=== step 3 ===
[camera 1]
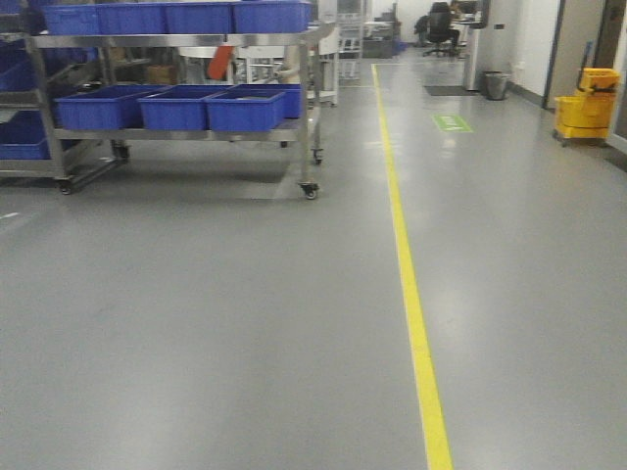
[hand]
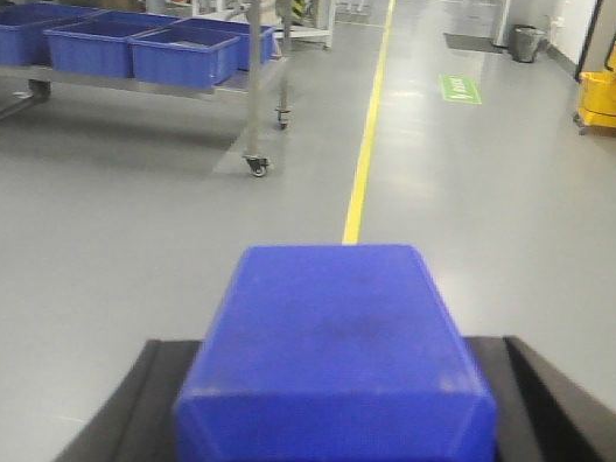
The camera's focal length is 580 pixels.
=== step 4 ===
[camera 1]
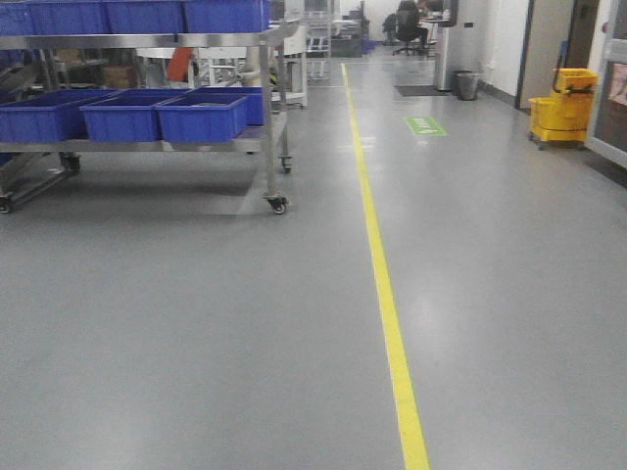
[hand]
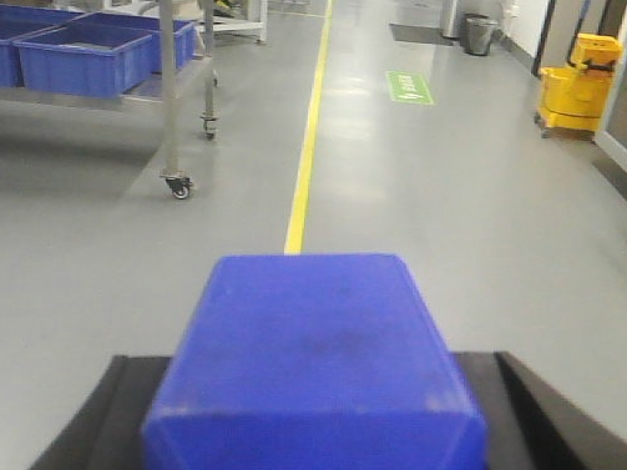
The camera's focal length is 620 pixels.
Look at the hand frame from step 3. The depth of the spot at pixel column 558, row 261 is 7 ft.
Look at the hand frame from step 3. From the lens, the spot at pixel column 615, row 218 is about 8 ft away.
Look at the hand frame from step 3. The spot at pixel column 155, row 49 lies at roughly 8 ft from the camera.
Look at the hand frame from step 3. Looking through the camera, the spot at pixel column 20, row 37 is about 8 ft away.
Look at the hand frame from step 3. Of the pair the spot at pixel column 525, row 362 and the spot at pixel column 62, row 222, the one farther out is the spot at pixel column 62, row 222.
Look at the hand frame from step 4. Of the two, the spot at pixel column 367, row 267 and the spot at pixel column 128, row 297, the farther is the spot at pixel column 128, row 297.
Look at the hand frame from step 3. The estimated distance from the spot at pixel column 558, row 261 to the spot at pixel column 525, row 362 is 7 ft.
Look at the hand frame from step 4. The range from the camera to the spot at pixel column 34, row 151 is 9 ft.
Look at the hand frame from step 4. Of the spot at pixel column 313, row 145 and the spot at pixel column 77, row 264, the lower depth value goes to the spot at pixel column 77, row 264.
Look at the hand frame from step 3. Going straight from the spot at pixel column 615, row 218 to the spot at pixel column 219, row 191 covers 5 ft.
